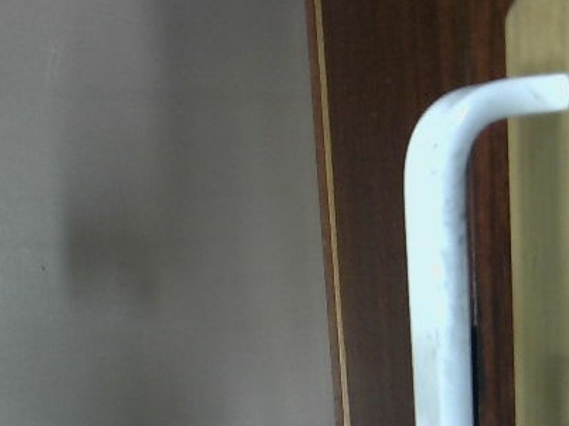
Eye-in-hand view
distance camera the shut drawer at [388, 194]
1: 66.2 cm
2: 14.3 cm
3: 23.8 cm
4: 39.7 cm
3
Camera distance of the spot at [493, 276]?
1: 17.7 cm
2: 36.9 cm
1
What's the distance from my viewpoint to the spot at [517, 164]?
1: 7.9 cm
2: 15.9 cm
2
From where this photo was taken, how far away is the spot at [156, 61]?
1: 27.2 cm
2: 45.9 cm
1
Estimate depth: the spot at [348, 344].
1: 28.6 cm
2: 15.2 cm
1
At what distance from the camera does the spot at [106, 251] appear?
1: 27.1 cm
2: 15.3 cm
1
